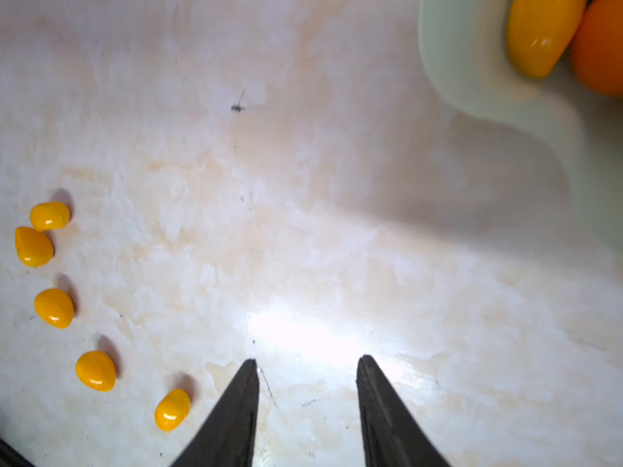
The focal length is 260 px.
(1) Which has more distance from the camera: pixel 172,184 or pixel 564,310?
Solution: Pixel 172,184.
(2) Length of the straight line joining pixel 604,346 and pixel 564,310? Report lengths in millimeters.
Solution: 22 mm.
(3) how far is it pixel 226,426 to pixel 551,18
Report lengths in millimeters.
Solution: 172 mm.
